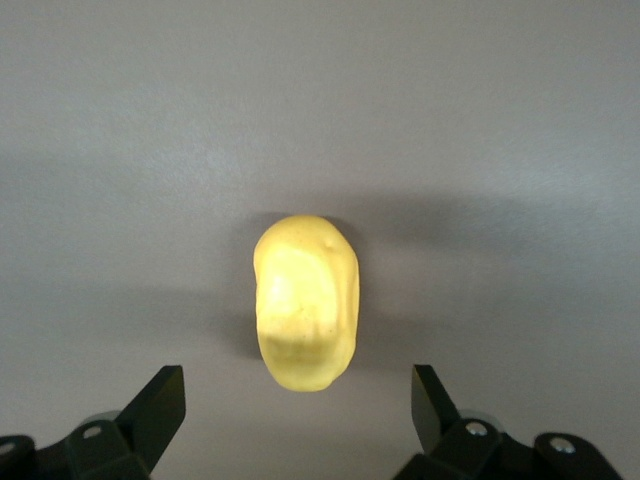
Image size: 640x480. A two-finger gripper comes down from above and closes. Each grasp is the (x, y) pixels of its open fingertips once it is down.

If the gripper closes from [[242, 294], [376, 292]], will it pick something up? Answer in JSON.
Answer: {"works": true}

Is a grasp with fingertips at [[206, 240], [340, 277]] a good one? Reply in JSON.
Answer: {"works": false, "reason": "finger_hits_object"}

